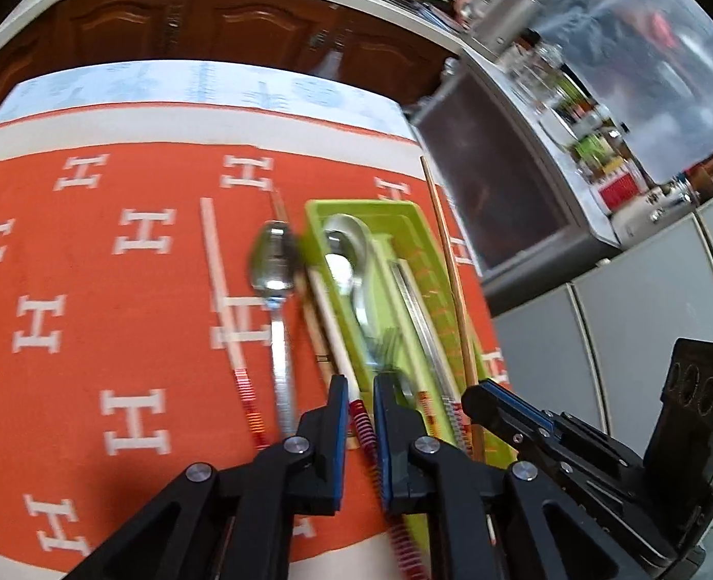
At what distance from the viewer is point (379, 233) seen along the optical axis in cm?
31.3

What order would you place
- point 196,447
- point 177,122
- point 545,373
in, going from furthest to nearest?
point 545,373 → point 177,122 → point 196,447

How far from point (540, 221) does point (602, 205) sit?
211 millimetres

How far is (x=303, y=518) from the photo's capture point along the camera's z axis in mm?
180

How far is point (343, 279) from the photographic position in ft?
0.860

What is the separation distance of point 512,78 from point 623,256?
0.591 metres

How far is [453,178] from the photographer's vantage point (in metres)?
0.794

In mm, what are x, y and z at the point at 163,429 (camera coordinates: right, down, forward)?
(-127, 91, 165)

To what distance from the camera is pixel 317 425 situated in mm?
87

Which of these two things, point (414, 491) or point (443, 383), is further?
point (443, 383)

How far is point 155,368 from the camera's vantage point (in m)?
0.178

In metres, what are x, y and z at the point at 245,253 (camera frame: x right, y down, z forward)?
(-0.090, -0.030, 0.245)

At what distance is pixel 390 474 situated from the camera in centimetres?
7.1

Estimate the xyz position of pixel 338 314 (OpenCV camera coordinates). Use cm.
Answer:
(-1.3, 1.8, 22.4)

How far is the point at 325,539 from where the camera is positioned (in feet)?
0.585

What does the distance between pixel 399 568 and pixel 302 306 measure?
0.242 meters

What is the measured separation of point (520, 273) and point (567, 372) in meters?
0.245

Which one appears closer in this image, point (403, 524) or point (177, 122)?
point (403, 524)

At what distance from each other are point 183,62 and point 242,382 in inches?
17.16

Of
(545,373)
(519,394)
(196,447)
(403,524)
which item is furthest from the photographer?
(519,394)

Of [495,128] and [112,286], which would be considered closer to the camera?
[112,286]

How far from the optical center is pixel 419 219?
0.295 m

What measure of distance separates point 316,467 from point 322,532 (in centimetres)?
17.2
